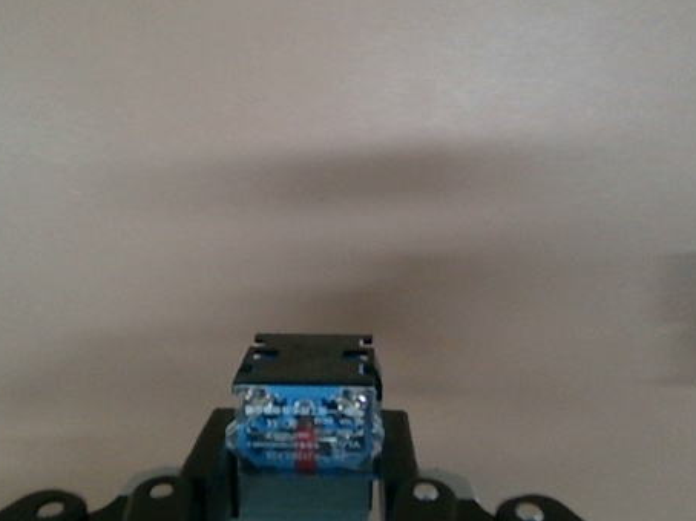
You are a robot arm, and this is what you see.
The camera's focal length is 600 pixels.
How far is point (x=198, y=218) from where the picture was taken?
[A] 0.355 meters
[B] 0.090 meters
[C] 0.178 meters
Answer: A
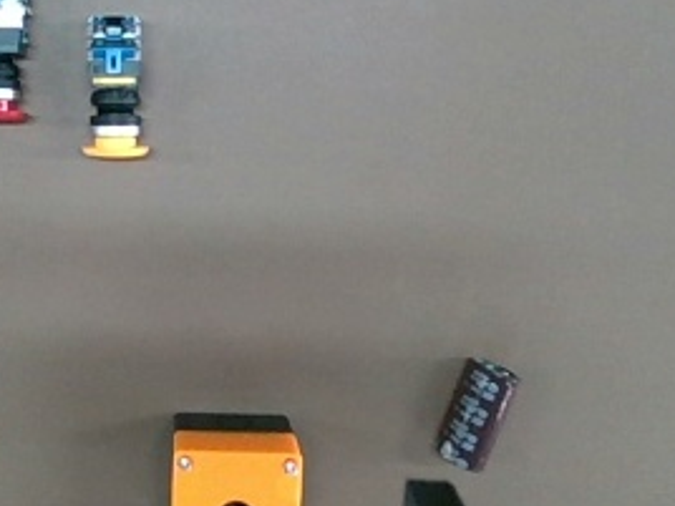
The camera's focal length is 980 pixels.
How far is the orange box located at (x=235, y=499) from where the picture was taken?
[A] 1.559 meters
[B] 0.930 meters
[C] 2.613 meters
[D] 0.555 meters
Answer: D
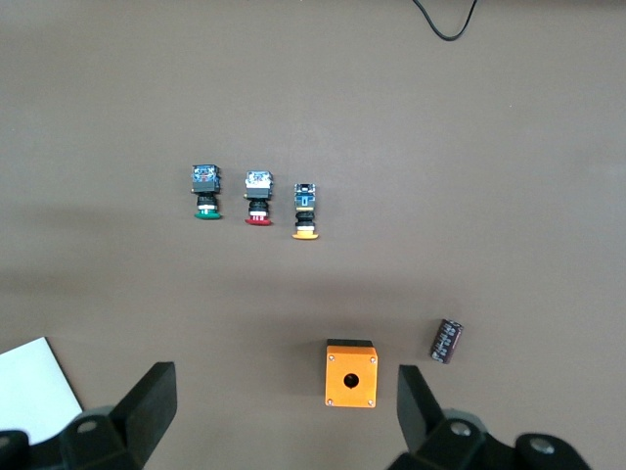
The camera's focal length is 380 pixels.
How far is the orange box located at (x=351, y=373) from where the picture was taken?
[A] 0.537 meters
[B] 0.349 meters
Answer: A
